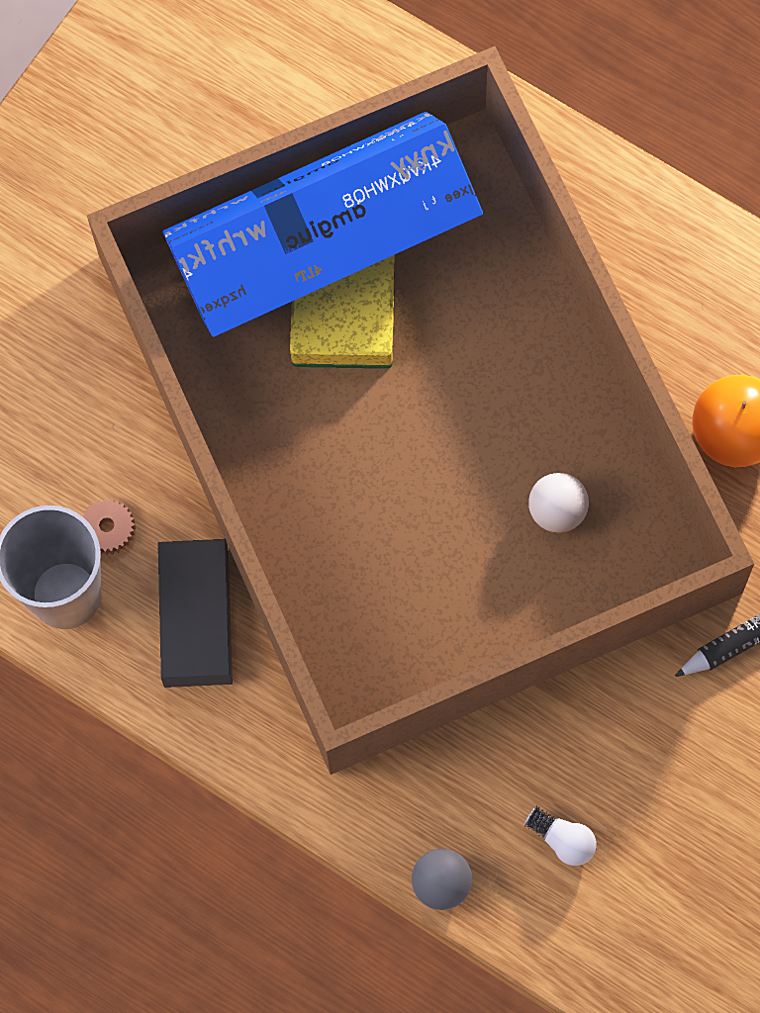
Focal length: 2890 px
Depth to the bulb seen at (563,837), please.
1.86 metres
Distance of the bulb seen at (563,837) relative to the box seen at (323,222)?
0.43 metres
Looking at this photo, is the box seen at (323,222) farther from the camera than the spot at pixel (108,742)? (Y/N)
N
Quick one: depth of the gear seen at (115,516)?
1.94 metres
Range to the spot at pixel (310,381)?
1.97 metres
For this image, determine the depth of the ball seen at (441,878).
1.84 metres
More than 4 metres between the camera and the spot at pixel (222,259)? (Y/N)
N
